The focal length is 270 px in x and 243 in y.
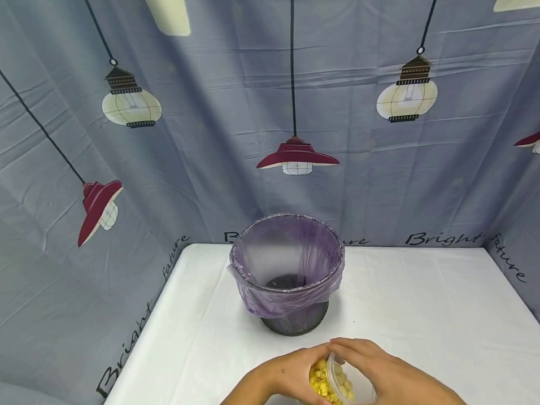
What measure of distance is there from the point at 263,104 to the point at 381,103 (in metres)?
0.25

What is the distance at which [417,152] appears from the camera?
619 millimetres

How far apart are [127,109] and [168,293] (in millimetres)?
561

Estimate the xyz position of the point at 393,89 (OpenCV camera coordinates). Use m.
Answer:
(0.252, -0.256, 0.533)

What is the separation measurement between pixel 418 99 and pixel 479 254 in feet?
2.02

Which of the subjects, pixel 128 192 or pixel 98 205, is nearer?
pixel 98 205

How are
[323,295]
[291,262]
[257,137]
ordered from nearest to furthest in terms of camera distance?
[323,295]
[257,137]
[291,262]

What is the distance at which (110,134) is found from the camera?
24.62 inches

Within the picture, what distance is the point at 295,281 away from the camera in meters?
0.74

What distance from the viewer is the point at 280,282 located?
76.1 centimetres

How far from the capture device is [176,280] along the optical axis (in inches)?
33.09

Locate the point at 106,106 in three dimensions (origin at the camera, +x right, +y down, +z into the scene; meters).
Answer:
(-0.353, -0.230, 0.600)

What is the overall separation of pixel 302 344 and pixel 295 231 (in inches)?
11.92

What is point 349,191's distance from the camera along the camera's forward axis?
70.8 cm

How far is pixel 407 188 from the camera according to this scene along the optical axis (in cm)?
68.4

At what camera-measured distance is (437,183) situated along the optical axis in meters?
0.68

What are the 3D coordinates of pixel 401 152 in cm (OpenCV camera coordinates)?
(31.5, -13.4, 62.4)

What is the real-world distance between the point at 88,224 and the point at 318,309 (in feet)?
1.75

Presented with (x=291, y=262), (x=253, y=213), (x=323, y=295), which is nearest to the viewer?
(x=323, y=295)

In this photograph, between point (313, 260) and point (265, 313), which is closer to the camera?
point (265, 313)

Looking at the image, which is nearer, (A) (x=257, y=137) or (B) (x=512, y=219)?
(A) (x=257, y=137)

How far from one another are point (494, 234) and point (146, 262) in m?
1.05

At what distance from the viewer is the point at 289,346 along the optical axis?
646 millimetres
